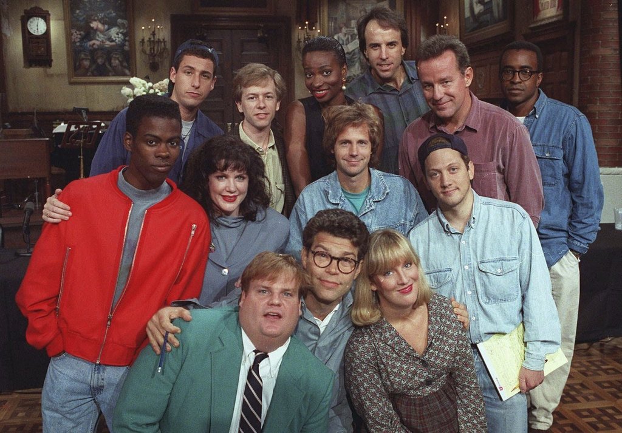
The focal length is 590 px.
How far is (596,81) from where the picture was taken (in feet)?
20.1

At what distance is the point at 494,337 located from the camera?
2229 millimetres

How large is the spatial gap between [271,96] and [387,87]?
0.72 meters

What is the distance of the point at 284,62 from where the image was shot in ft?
33.4

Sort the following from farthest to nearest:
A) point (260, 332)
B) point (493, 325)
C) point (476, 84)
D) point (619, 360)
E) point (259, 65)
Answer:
point (476, 84)
point (619, 360)
point (259, 65)
point (493, 325)
point (260, 332)

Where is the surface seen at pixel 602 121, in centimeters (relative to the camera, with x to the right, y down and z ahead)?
(307, -100, 621)

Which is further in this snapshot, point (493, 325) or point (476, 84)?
point (476, 84)

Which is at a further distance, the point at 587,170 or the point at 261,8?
the point at 261,8

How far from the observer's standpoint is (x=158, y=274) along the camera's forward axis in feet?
6.58

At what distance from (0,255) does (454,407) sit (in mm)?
2702

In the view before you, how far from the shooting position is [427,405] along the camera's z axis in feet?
6.89

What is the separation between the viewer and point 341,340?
2174 millimetres

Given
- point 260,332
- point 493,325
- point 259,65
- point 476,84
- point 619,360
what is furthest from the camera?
point 476,84

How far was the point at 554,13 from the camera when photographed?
7.04 m

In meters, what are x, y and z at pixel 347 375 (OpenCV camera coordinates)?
(0.13, 0.58, 2.14)

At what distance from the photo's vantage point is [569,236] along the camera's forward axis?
2.81 meters

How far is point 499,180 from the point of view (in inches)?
98.0

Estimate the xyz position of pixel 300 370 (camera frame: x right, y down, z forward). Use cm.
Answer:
(-3, 49, 190)

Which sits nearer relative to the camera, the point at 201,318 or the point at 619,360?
the point at 201,318

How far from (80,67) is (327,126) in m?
8.65

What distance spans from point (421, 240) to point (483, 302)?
33cm

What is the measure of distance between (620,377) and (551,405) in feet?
3.45

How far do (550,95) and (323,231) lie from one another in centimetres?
628
